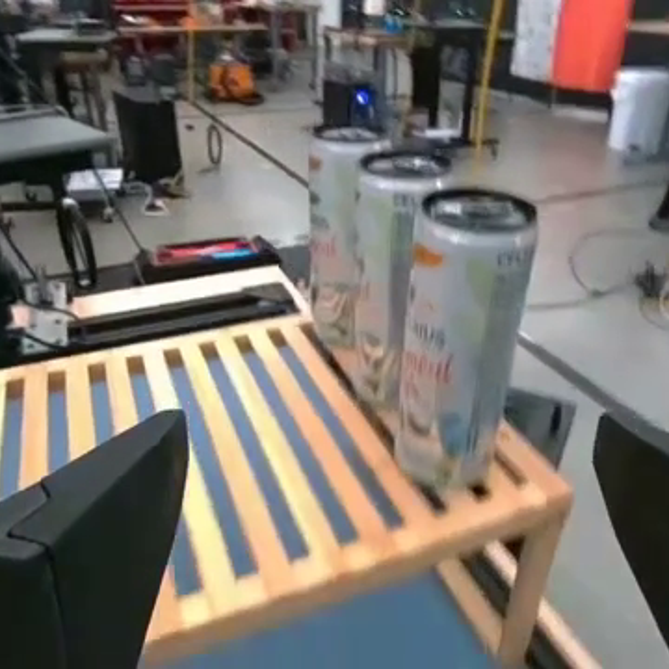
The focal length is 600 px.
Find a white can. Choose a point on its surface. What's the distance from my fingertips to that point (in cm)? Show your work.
Where the fingertips would meet: at (403, 439), depth ≈ 10.9 cm
White can: at (476, 223), depth ≈ 26.7 cm
Forward = object depth - fingertip depth = 26.7 - 10.9 = 15.8 cm
Right of the fingertips ≈ 4.8 cm
Down from the fingertips ≈ -6.9 cm
Distance = √(forward² + right² + down²) = √(15.8² + 4.8² + (-6.9)²) = 17.9 cm
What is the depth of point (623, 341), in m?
2.46
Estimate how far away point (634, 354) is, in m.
2.37
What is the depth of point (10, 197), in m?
3.47
